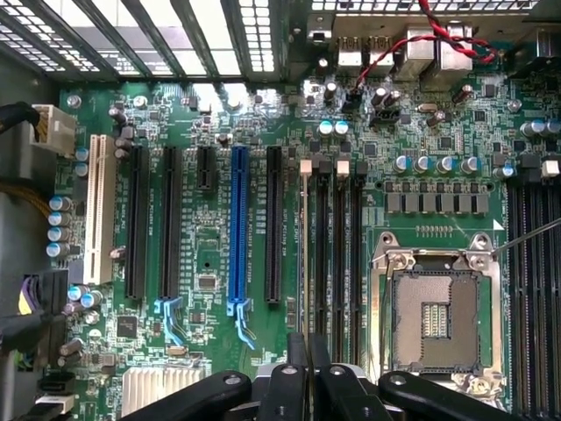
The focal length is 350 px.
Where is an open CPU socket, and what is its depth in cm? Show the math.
Location: (436, 309)
Edges: (370, 316), (501, 317)
Size in pixels = √((501 − 370)² + (317 − 316)²) = 131 px
True size ≈ 7.7 cm
Depth = focal length × true size ÷ size in pixels = 350 × 7.7 ÷ 131 = 20.6 cm
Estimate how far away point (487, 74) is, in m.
0.210
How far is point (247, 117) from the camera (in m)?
0.212
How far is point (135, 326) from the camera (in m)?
0.204
